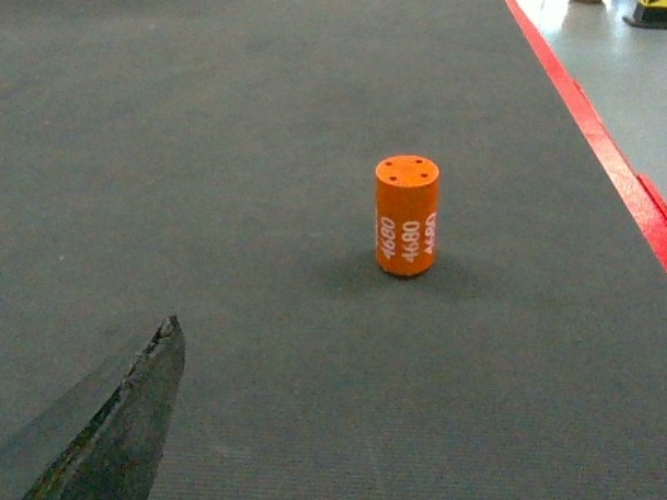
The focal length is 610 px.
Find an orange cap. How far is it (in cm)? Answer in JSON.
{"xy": [406, 215], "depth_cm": 41.5}
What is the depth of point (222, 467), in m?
0.309
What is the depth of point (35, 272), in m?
0.449
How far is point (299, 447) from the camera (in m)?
0.319
